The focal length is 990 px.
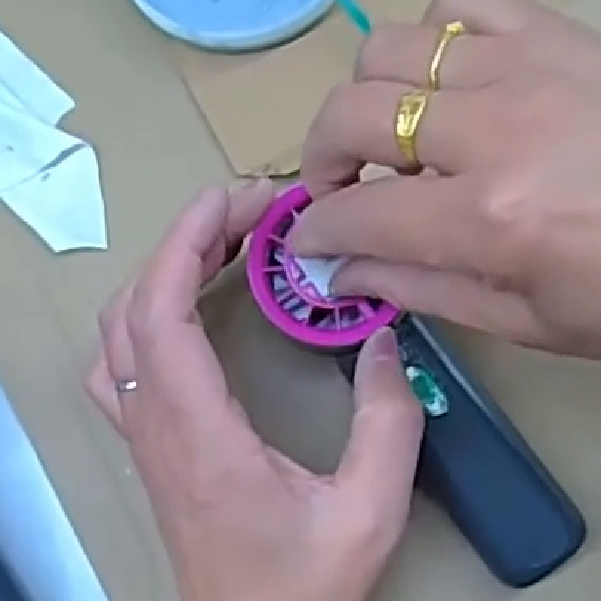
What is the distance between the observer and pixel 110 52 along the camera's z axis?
415 mm

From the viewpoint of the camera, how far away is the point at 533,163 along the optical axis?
0.24 m

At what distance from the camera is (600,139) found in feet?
0.83

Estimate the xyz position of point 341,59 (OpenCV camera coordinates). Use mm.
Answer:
(16, -96, 396)

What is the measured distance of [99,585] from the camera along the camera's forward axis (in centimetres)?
37.7

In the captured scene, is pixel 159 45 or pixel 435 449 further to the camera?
pixel 159 45

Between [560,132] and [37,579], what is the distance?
25.9 centimetres

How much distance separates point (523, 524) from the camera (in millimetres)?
341

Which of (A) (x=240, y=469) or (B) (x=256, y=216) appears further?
(B) (x=256, y=216)

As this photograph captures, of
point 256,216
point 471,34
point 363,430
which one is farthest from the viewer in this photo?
point 256,216

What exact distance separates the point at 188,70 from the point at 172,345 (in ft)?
0.52

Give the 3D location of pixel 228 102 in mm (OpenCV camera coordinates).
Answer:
(-29, -80, 404)

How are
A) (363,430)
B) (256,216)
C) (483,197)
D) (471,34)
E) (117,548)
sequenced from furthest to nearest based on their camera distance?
(117,548)
(256,216)
(363,430)
(471,34)
(483,197)

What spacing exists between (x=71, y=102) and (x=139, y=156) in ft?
0.12

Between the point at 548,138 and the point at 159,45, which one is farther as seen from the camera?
the point at 159,45

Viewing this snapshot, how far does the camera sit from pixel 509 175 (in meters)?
0.24

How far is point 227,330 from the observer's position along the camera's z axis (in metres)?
0.39

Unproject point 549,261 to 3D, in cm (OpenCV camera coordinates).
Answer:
(6.2, -1.0, 24.7)

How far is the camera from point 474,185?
24.4 cm

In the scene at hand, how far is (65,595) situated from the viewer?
37.7 cm

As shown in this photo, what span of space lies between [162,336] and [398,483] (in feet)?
0.28

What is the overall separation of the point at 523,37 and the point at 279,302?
0.403 ft

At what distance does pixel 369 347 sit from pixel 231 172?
0.360 ft
